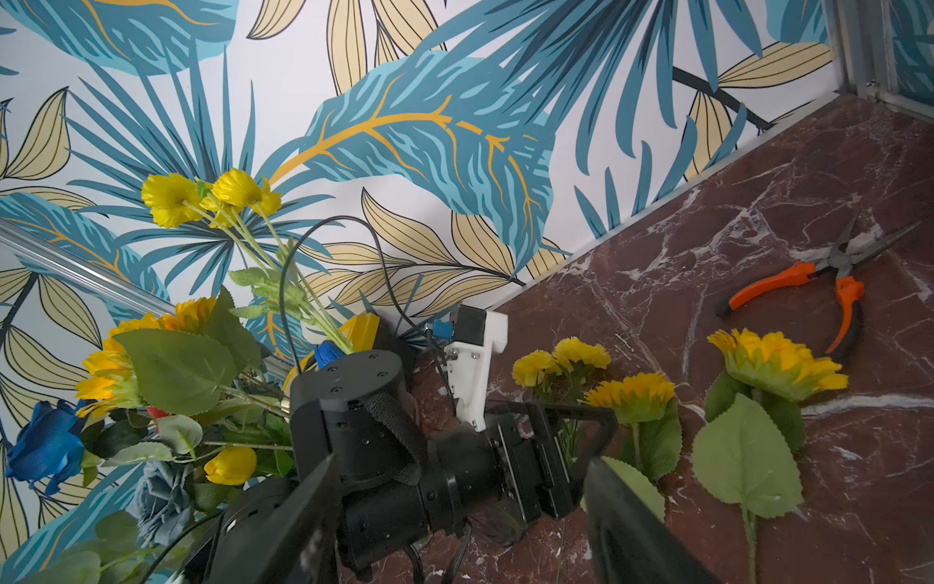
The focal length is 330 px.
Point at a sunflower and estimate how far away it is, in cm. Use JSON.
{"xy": [773, 363], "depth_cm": 27.6}
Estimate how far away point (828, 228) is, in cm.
35.1
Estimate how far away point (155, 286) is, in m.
0.755
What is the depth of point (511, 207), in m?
0.593
